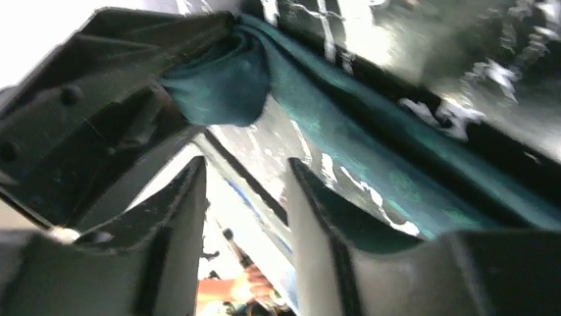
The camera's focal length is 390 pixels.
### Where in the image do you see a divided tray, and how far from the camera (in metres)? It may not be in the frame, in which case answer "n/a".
n/a

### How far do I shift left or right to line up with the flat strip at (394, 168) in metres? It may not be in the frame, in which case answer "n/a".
Looks like 0.053 m right.

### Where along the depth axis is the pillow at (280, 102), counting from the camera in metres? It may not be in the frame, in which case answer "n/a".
n/a

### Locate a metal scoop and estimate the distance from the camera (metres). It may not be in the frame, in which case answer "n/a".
n/a

